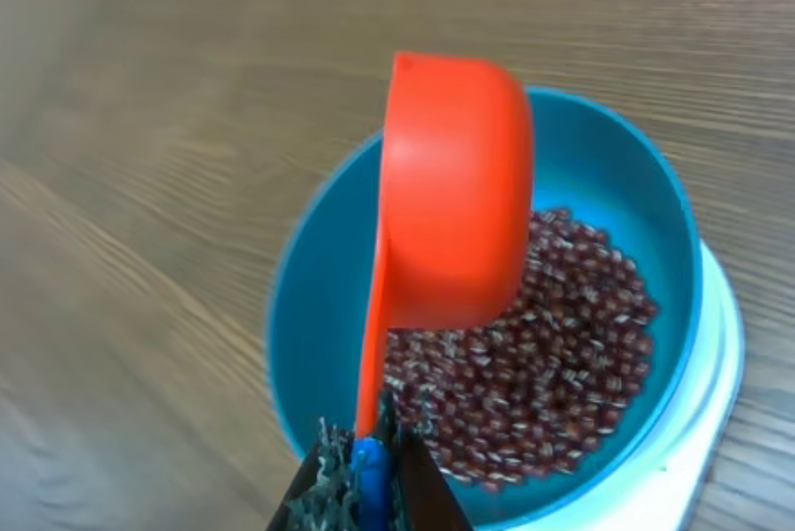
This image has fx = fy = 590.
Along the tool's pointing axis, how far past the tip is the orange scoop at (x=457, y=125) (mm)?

Around 39 mm.

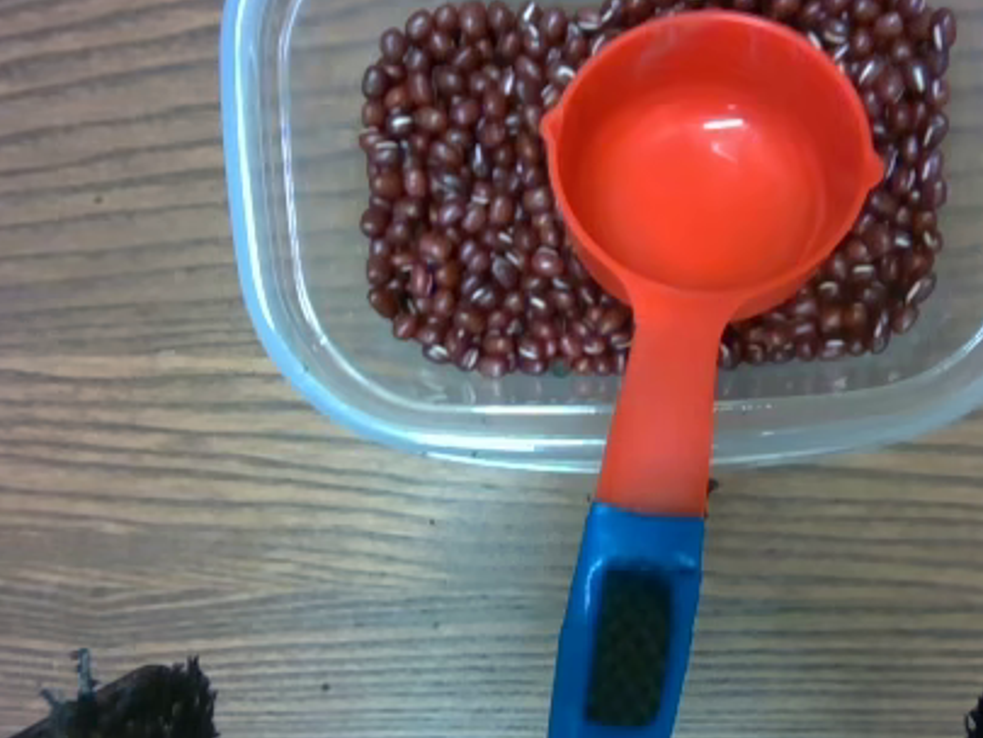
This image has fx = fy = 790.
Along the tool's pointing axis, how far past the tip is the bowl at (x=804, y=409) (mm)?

Around 68 mm.

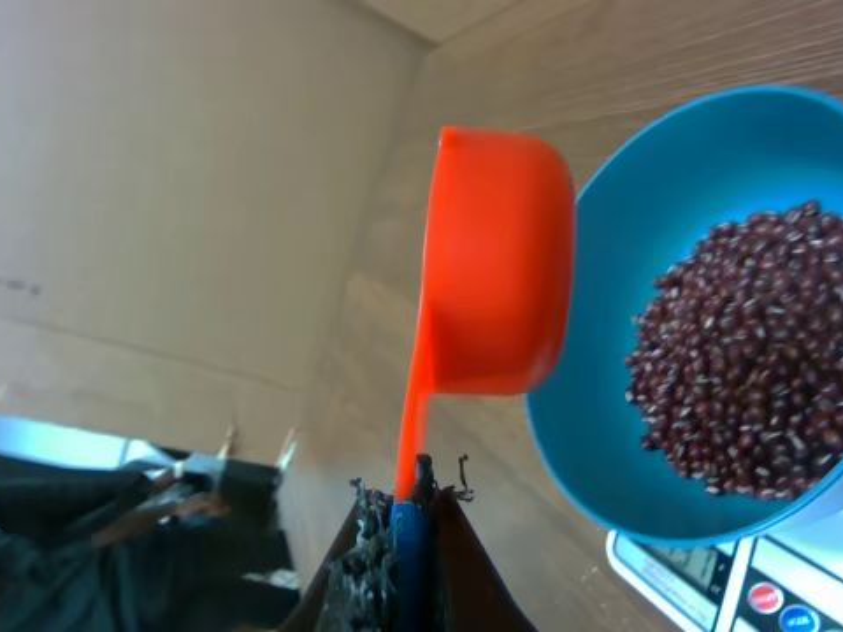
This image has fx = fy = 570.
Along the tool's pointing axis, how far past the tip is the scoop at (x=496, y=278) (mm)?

Around 30 mm.

